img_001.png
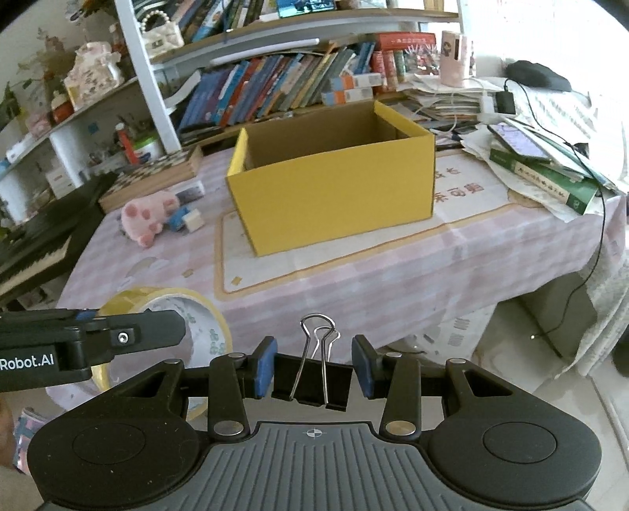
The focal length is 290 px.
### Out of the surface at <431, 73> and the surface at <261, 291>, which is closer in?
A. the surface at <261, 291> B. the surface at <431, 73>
A

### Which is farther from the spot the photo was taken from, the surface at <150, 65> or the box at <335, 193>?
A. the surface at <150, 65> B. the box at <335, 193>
A

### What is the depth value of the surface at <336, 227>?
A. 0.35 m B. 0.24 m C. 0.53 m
A

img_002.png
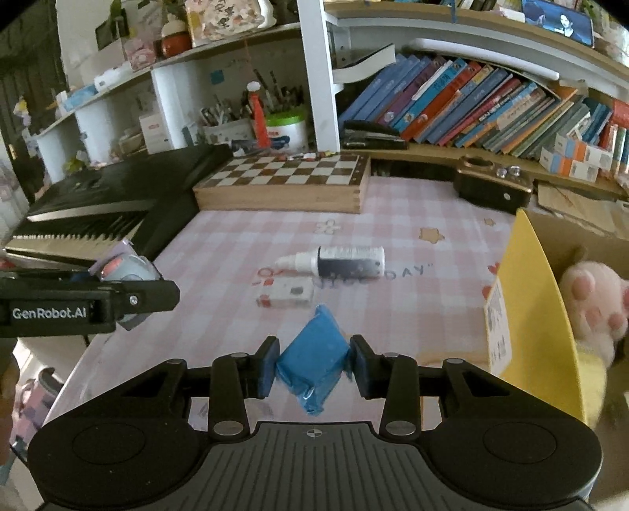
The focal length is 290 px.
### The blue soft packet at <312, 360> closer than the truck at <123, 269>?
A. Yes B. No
A

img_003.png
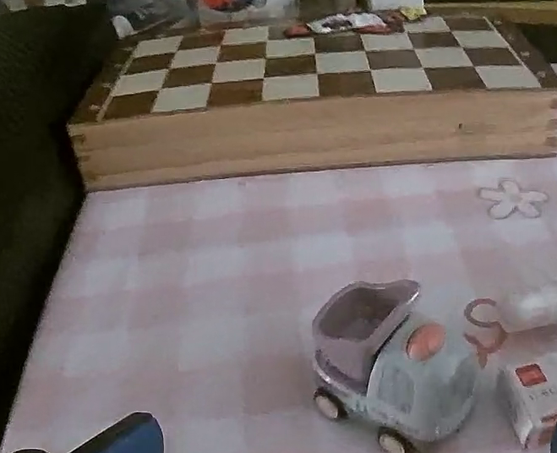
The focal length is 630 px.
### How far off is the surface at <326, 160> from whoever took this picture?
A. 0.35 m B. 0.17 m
A

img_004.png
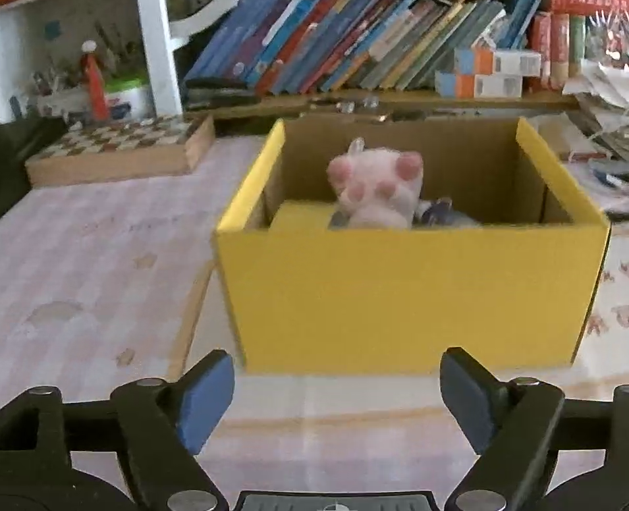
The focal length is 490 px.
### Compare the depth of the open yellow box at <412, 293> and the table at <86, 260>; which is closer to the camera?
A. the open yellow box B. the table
A

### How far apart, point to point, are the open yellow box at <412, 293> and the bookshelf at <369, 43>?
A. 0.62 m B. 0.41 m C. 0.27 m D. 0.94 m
A

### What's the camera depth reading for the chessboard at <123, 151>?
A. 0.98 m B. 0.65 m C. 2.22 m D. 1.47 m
B

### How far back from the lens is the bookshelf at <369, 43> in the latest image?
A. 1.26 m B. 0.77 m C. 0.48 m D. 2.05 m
B

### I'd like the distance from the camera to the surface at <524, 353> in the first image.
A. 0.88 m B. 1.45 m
A

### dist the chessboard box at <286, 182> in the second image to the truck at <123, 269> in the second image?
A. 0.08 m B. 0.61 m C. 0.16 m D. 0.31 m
D

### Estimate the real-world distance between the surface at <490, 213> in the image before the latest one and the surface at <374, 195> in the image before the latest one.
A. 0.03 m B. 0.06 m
B

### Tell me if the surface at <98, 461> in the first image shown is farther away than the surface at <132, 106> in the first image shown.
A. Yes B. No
B

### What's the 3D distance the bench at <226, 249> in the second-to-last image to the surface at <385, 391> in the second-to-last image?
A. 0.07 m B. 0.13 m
B

